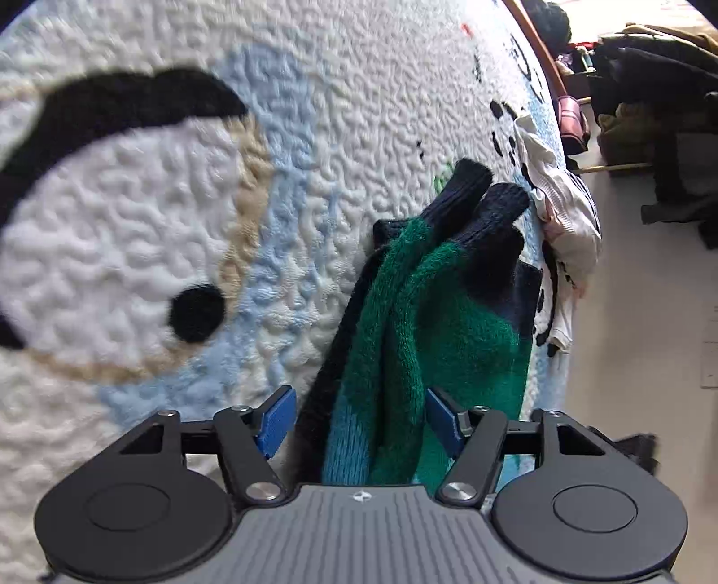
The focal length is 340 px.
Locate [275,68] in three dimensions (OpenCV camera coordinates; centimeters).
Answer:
(-5.4, -14.2, 15.8)

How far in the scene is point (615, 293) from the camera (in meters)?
1.084

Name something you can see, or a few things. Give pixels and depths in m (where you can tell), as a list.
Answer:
- crumpled white garment (566, 216): 0.479 m
- quilted bedspread (135, 252): 0.120 m
- sweater (431, 324)

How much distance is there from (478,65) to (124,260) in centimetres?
47.3

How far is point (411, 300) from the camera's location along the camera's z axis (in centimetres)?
17.2

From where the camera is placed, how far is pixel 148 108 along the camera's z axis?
0.114m

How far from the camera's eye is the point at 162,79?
4.51 inches

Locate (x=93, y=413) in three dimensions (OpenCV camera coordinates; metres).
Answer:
(-0.119, 0.048, 0.104)

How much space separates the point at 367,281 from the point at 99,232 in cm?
15.5

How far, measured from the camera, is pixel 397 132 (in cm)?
23.7

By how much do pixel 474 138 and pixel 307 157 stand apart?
0.784 ft

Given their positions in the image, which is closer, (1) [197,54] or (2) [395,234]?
(1) [197,54]

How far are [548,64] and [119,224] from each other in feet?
5.595

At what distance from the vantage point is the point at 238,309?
15.9 centimetres

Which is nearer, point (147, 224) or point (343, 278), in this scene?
point (147, 224)

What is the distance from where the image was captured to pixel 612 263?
1107 mm

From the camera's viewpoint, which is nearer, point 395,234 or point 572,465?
point 572,465

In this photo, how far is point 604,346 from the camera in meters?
1.089
